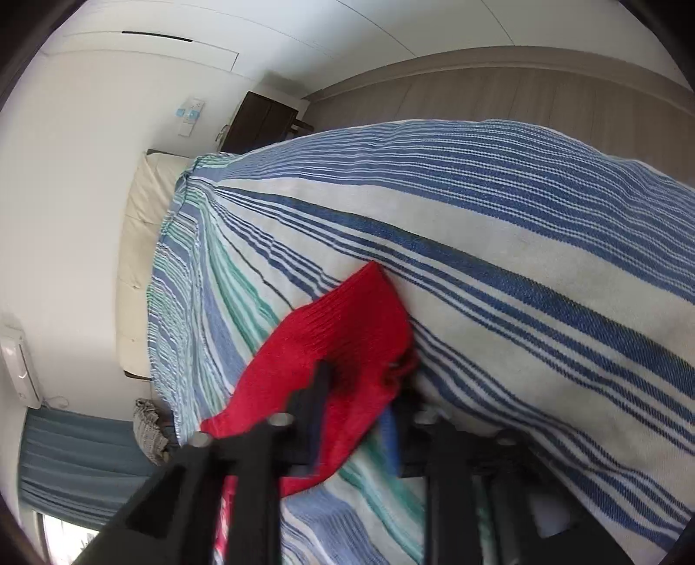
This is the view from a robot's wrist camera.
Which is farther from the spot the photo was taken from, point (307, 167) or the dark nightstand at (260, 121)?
dark nightstand at (260, 121)
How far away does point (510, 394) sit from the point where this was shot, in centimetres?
6.2
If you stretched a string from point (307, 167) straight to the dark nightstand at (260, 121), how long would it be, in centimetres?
135.4
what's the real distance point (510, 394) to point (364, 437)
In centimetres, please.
6.3
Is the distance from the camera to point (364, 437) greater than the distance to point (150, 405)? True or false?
false
